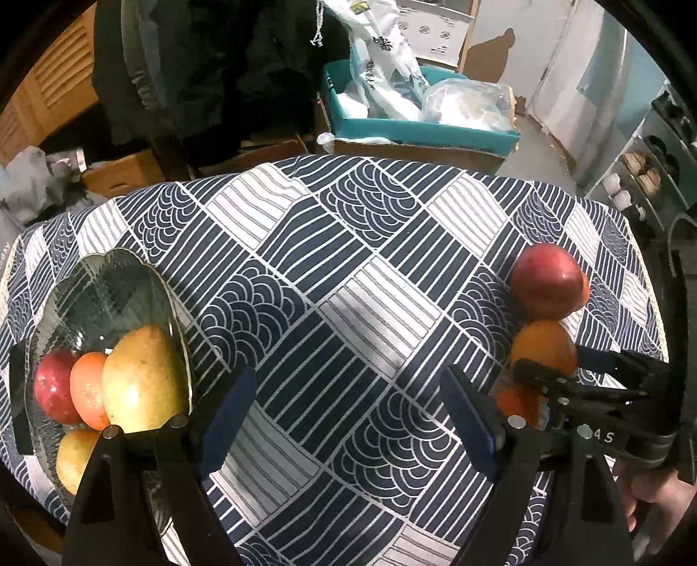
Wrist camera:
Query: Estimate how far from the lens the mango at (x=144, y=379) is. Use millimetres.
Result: 113 mm
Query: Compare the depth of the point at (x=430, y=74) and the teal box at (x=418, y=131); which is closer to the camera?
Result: the teal box at (x=418, y=131)
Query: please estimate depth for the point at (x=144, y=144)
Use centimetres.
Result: 45.9 cm
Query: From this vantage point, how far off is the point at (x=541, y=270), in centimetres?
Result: 16.8 cm
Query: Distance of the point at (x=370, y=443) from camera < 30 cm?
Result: yes
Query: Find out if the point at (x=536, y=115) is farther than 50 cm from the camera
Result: yes
